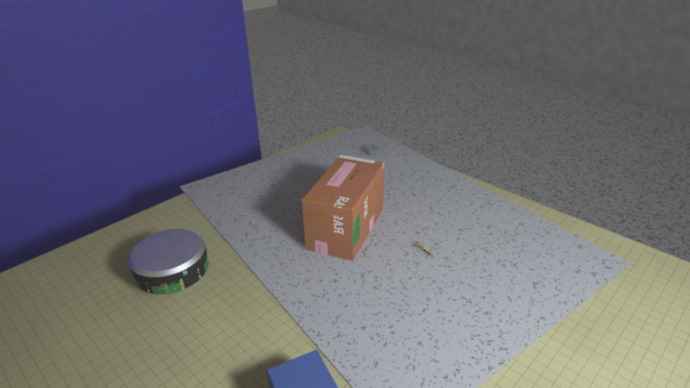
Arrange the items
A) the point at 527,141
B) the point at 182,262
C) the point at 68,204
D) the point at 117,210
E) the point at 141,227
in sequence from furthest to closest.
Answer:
the point at 527,141
the point at 117,210
the point at 68,204
the point at 141,227
the point at 182,262

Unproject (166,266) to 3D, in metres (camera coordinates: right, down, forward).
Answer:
(-0.195, 0.079, 0.515)

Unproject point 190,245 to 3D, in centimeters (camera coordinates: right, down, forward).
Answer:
(-17.9, 5.9, 54.7)

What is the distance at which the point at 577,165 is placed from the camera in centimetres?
229.9

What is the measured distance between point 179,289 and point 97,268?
0.123 metres

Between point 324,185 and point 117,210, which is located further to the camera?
point 117,210

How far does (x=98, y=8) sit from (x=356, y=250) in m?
0.619

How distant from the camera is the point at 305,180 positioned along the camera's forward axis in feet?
2.399

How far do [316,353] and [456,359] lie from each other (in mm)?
137

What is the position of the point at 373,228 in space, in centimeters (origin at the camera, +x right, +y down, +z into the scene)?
(3.8, 4.5, 62.4)

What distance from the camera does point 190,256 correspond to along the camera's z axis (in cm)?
52.9

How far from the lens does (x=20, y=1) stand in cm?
71.8

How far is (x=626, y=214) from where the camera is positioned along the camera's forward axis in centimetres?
195.0

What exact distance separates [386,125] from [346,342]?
2.340 metres

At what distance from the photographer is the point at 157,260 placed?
524mm

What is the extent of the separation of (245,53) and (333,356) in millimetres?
779

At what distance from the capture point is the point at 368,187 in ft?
1.872

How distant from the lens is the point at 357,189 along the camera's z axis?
56.3 centimetres

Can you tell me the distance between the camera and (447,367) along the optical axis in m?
0.439

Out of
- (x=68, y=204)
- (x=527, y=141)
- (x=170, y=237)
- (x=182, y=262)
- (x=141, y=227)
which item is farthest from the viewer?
(x=527, y=141)

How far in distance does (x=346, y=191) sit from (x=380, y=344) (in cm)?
18.3

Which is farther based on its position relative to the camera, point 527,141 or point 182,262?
point 527,141

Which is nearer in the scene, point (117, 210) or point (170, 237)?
point (170, 237)
